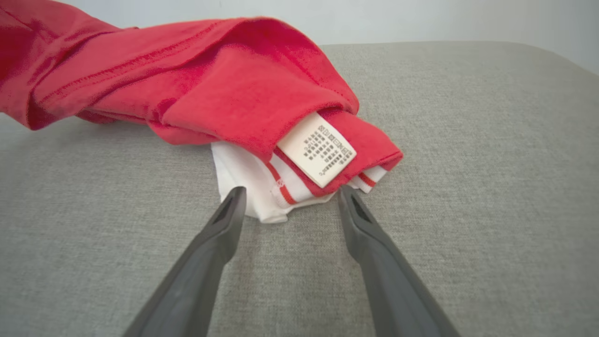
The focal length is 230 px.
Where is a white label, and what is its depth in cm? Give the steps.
Location: (316, 150)
Edges: (295, 126), (340, 171)
Apparent size = √((340 - 295)² + (171 - 126)²) = 64 px
True size ≈ 3.0 cm
Depth = focal length × true size / apparent size = 230 × 3.0 / 64 = 10.8 cm
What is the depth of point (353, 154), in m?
0.112
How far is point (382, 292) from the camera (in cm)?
6.4
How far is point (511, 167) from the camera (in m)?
0.139
